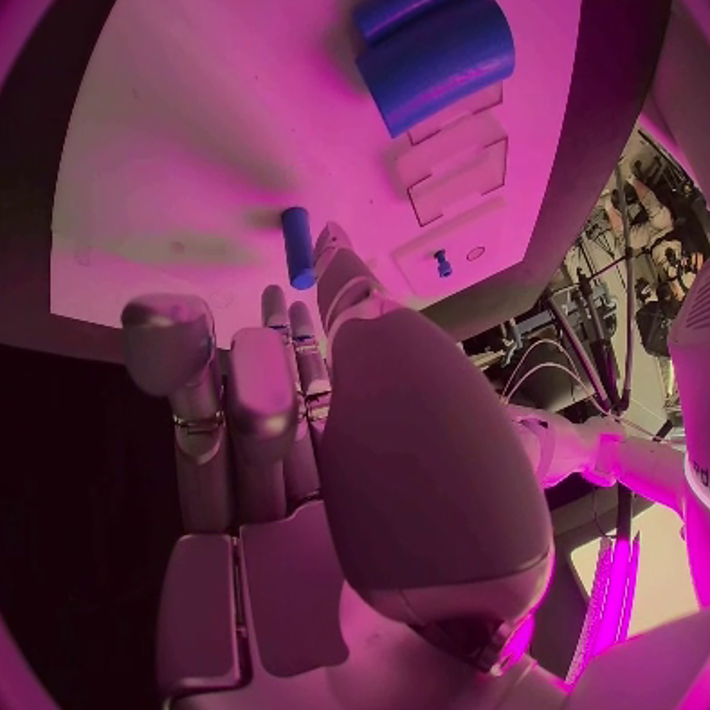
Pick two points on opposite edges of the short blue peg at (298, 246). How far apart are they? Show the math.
Physical size ~ 4.4 cm
Edge pixels: (292, 207), (305, 289)
Size in pixels = sqrt((305 - 292)**2 + (289 - 207)**2) = 83 px
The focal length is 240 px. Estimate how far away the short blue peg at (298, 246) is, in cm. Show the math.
Distance = focal length * physical size / size in pixels = 240 * 4.4 / 83 = 12.7 cm
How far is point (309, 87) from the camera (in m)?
0.083
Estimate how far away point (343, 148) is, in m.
0.116
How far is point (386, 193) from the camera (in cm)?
15.4
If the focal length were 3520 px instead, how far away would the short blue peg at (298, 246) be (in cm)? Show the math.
Distance = focal length * physical size / size in pixels = 3520 * 4.4 / 83 = 186.6 cm
